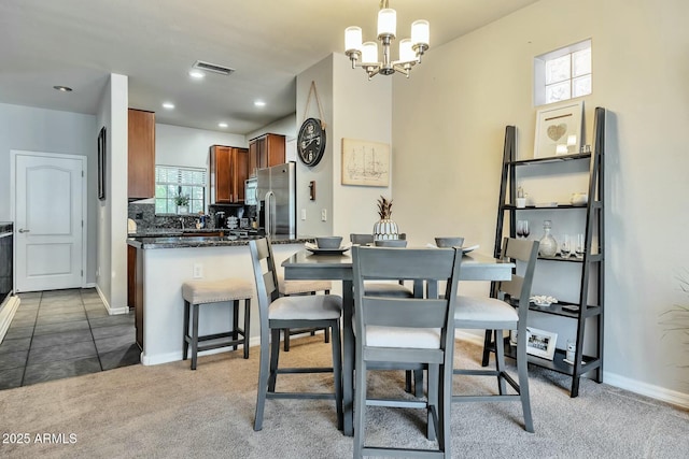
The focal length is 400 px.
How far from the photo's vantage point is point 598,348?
259cm

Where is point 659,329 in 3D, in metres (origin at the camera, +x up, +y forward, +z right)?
(-0.60, 2.40, 1.89)

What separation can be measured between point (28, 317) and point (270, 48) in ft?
12.7

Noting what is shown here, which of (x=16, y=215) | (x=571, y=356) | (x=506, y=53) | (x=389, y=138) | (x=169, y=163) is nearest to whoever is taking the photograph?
(x=571, y=356)

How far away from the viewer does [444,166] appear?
3699mm

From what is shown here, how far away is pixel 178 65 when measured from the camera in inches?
162

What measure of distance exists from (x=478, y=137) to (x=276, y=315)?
2352 mm

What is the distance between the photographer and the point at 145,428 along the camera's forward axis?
2031mm

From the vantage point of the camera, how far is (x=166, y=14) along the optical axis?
3.10 m

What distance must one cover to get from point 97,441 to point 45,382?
3.45 feet

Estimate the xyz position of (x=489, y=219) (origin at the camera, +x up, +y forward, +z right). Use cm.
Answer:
(8, 333, 121)

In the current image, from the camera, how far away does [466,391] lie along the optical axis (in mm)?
2473

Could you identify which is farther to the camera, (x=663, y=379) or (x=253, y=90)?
(x=253, y=90)

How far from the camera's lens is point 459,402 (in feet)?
6.84

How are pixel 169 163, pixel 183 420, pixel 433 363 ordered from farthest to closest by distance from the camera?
pixel 169 163 > pixel 183 420 > pixel 433 363

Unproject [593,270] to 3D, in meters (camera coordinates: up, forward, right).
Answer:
(-0.27, 2.66, 1.66)

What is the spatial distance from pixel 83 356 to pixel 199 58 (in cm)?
287

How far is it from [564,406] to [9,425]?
9.83 ft

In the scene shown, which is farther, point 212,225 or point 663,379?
point 212,225

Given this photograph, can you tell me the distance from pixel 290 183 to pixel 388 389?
9.10ft

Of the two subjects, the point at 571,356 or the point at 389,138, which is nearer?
the point at 571,356

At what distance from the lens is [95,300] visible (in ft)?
17.5

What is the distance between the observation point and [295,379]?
8.67 ft
